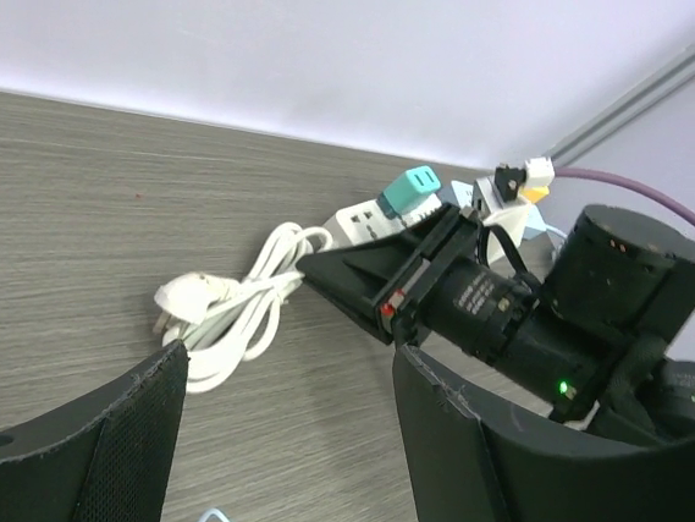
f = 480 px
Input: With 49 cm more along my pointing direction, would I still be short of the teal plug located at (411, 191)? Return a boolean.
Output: False
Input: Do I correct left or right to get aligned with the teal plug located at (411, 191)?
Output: Right.
